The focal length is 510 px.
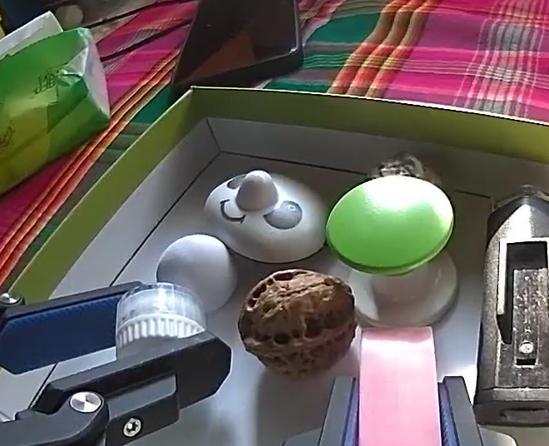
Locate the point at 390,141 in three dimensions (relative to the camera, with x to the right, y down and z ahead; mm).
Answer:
(39, -28, 171)

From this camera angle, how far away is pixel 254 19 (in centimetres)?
31.2

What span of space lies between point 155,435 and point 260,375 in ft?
0.12

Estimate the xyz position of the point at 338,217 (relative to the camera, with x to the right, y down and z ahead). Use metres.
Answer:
(0.017, -0.001, 0.138)

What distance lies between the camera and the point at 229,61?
10.89 inches

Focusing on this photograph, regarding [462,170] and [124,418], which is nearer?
[124,418]

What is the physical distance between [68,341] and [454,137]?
0.442ft

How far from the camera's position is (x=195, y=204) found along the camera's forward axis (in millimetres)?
210

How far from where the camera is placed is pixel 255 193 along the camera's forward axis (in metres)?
0.16

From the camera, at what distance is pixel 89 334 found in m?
0.15

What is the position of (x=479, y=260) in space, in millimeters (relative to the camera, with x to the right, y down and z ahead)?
(63, 11, 148)

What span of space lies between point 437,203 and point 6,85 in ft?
0.88

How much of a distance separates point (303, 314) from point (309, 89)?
0.496 feet

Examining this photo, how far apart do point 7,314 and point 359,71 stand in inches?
7.50

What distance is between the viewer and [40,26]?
0.27 m

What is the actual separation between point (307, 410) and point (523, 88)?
16.6 cm

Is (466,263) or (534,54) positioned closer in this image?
(466,263)

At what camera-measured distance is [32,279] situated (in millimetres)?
162

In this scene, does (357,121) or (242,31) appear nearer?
(357,121)

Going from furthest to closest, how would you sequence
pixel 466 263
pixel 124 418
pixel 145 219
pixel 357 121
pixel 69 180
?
1. pixel 69 180
2. pixel 145 219
3. pixel 357 121
4. pixel 466 263
5. pixel 124 418

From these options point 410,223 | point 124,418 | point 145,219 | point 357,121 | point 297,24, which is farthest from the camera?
point 297,24

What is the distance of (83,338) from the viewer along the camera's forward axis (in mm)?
145

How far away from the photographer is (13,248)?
9.51 inches
